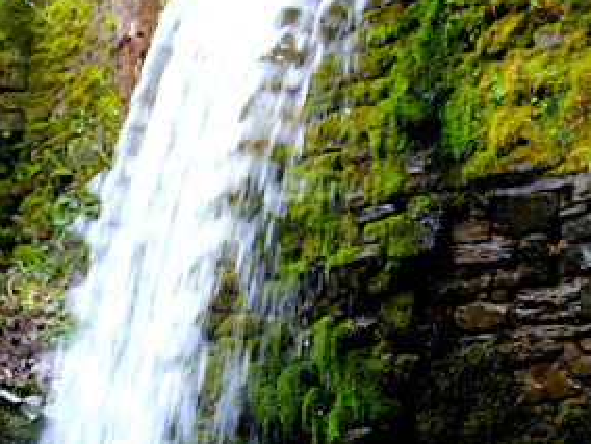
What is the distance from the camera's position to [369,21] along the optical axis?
439 cm

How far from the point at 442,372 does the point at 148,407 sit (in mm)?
1553

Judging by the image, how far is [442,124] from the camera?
3973mm

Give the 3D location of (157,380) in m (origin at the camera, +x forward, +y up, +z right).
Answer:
(4.24, -0.86, -0.76)

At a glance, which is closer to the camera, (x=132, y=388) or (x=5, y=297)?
(x=132, y=388)

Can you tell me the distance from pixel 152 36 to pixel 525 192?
10.8 ft

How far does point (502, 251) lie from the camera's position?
3.62m

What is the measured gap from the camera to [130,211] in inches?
200

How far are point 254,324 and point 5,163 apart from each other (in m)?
3.73

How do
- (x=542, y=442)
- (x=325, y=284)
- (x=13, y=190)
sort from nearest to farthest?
1. (x=542, y=442)
2. (x=325, y=284)
3. (x=13, y=190)

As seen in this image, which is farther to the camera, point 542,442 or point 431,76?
point 431,76

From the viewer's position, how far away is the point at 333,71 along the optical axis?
4.41m

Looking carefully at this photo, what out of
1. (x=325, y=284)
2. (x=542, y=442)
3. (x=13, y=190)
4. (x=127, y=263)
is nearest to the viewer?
(x=542, y=442)

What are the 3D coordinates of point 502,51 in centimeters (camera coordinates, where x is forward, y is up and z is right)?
(392, 80, 96)

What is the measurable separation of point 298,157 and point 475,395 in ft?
5.16

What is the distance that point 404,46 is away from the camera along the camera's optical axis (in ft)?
13.9

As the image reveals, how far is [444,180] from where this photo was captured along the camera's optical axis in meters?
3.86

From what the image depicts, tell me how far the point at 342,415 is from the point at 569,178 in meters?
1.43

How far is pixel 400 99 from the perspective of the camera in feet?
13.5

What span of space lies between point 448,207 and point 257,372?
4.08 feet

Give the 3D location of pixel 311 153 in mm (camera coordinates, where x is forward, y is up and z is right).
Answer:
(4337, 367, 74)

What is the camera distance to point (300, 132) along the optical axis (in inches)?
174

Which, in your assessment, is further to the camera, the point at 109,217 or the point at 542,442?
the point at 109,217
